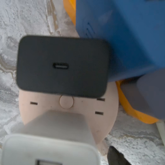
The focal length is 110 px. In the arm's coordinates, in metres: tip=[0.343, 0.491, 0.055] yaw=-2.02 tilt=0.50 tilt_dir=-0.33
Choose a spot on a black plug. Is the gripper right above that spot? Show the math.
Black plug: pixel (62, 65)
Going straight down, the gripper lands at: (71, 136)
Offset right in the picture ≈ -0.001 m
Offset up in the picture ≈ 0.063 m
Picture right, in the arm's axes = (cos(yaw), sin(yaw)) = (cos(-2.02), sin(-2.02)) = (-0.434, -0.901)
Picture up, in the arm's axes = (-sin(yaw), cos(yaw)) = (0.901, -0.434)
Move = offset right · picture right + offset up · picture up = -0.001 · (-0.434, -0.901) + 0.063 · (0.901, -0.434) = (0.057, -0.026) m
New position = tip + move = (0.343, 0.491) + (0.057, -0.026) = (0.400, 0.465) m
Length of the move = √(0.057² + (-0.026)²) = 0.063 m
Lined up (within 0.02 m)? 0.063 ≥ 0.02, so no
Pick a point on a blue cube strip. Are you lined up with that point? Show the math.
Blue cube strip: pixel (151, 32)
Going straight down, the gripper lands at: (71, 136)
Offset right in the picture ≈ 0.035 m
Offset up in the picture ≈ 0.070 m
Picture right, in the arm's axes = (cos(yaw), sin(yaw)) = (cos(-2.02), sin(-2.02)) = (-0.434, -0.901)
Picture up, in the arm's axes = (-sin(yaw), cos(yaw)) = (0.901, -0.434)
Move = offset right · picture right + offset up · picture up = 0.035 · (-0.434, -0.901) + 0.070 · (0.901, -0.434) = (0.048, -0.062) m
New position = tip + move = (0.343, 0.491) + (0.048, -0.062) = (0.391, 0.429) m
Length of the move = √(0.048² + (-0.062)²) = 0.078 m
Lined up (within 0.02 m)? 0.078 ≥ 0.02, so no
